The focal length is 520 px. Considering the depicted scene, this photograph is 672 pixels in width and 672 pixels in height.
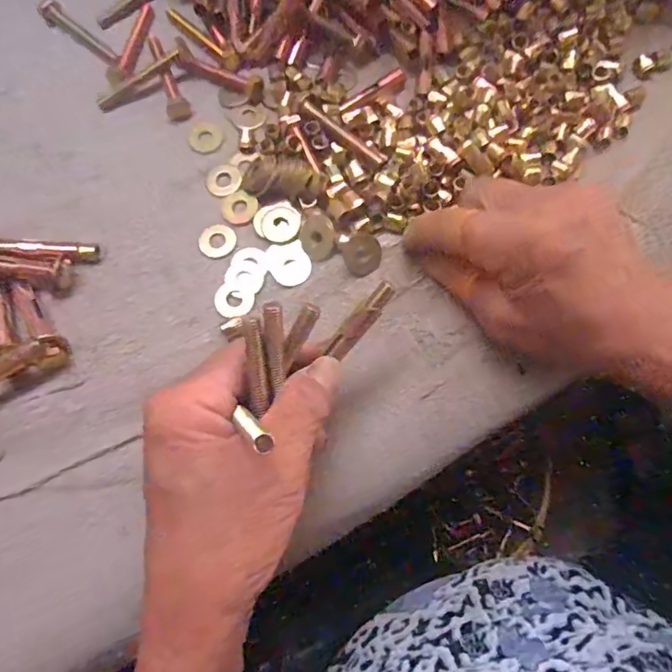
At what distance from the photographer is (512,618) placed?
0.278 m

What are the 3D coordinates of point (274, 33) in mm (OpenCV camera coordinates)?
(-36, -180, 306)

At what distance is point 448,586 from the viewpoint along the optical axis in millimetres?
317

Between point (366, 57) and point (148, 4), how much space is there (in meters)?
0.145

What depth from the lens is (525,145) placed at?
0.284m

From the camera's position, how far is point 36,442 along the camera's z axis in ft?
0.806

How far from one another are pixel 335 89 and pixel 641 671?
33.0 centimetres

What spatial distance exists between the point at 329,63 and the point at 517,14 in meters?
0.113

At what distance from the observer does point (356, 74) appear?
0.310 metres

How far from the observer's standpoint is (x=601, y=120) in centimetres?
28.5

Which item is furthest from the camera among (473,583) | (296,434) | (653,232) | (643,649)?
(473,583)

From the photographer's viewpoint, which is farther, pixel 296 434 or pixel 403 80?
pixel 403 80

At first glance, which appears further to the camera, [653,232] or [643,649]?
[653,232]

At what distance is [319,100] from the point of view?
0.965ft

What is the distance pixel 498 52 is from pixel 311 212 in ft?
0.477

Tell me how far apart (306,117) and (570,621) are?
30.8 centimetres

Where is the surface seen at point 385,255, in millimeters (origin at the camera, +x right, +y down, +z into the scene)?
(26, -43, 273)

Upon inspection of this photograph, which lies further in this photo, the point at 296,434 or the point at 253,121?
the point at 253,121

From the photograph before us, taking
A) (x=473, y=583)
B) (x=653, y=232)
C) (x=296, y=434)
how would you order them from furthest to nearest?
(x=473, y=583) > (x=653, y=232) > (x=296, y=434)

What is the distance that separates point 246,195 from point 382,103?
0.314 feet

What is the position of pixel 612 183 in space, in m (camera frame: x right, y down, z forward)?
(0.154, -0.085, 0.288)

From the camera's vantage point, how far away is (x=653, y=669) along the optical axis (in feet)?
0.745

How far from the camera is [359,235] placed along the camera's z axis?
0.881ft
